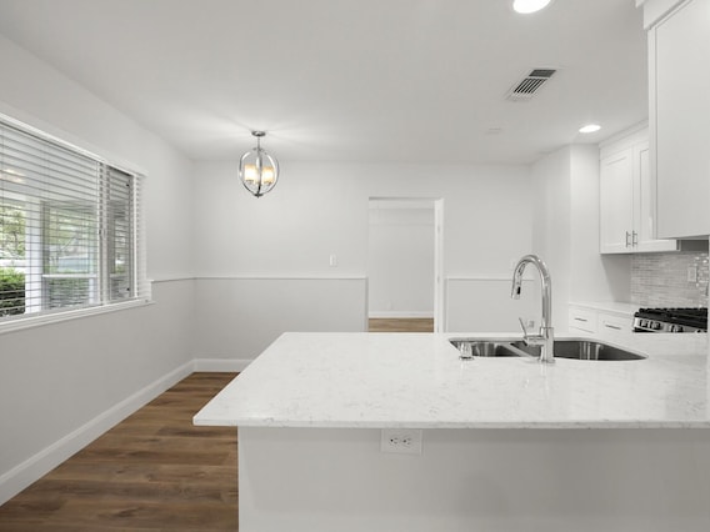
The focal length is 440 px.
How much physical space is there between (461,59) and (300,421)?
2.20 meters

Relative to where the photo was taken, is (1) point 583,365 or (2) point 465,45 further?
(2) point 465,45

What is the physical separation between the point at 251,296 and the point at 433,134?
2.63m

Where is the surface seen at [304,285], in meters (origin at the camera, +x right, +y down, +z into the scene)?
(-0.58, 0.22, 4.98)

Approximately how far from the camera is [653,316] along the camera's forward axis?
9.73 feet

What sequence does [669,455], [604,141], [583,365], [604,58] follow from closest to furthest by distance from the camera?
[669,455], [583,365], [604,58], [604,141]

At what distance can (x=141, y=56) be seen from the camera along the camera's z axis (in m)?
2.45

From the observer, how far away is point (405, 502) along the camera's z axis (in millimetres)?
1248

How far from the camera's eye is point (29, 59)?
2.42m

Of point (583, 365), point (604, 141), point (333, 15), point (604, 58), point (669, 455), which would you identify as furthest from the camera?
point (604, 141)

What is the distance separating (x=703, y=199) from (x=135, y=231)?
12.5ft

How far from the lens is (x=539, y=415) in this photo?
1019 mm

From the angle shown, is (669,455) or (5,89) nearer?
(669,455)

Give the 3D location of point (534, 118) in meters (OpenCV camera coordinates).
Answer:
(1.41, -1.16, 3.42)

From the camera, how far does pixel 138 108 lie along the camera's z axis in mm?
3262

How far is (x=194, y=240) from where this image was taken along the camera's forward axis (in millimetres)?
4965

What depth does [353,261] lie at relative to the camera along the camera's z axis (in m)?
5.02

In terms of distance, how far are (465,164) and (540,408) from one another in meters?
4.36

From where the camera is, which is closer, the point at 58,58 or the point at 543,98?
the point at 58,58

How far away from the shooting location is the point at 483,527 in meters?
1.25

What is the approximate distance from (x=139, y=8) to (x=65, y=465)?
8.41 ft

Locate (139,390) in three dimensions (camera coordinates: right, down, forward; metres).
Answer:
(-1.80, 1.04, 3.66)

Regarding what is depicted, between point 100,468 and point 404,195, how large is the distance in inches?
149
